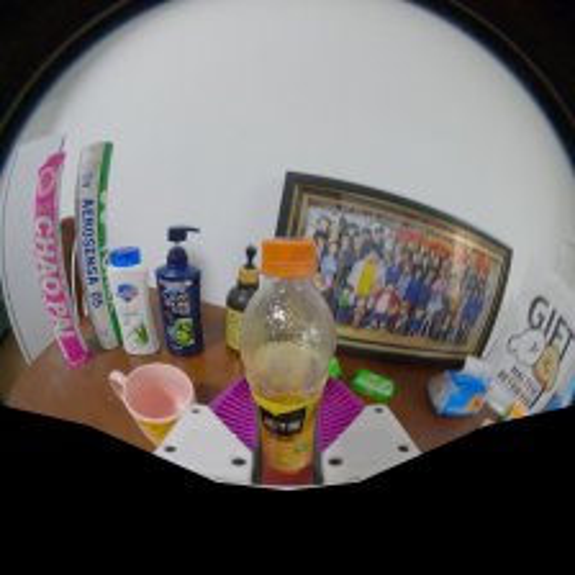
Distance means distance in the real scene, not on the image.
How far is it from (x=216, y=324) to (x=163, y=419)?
0.345 meters

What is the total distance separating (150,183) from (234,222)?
0.290 m

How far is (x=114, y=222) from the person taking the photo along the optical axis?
538 millimetres

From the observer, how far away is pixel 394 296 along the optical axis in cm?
43.8

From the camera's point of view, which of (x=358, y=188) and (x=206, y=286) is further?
(x=206, y=286)

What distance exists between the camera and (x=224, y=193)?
18.74 inches

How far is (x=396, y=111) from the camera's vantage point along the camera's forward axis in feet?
1.140

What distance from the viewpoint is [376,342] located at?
465 mm

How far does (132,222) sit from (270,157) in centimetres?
44.9

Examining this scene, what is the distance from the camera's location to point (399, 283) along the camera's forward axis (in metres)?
0.431

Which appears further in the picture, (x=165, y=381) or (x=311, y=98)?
(x=311, y=98)

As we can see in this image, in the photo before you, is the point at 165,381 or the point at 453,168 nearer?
the point at 165,381

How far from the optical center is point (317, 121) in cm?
39.1

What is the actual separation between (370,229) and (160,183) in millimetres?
535

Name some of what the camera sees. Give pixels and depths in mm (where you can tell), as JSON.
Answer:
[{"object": "framed group photograph", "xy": [391, 260], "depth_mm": 422}, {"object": "wooden table", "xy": [65, 391]}, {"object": "blue-labelled pump bottle", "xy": [178, 291], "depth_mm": 327}, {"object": "pink cup", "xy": [152, 394], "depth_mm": 236}]

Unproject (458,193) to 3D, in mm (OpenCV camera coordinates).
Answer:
(417, -228, 393)

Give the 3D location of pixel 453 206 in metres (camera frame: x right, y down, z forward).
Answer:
(0.401, -0.194, 0.409)

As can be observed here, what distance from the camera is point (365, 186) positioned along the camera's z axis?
1.233ft
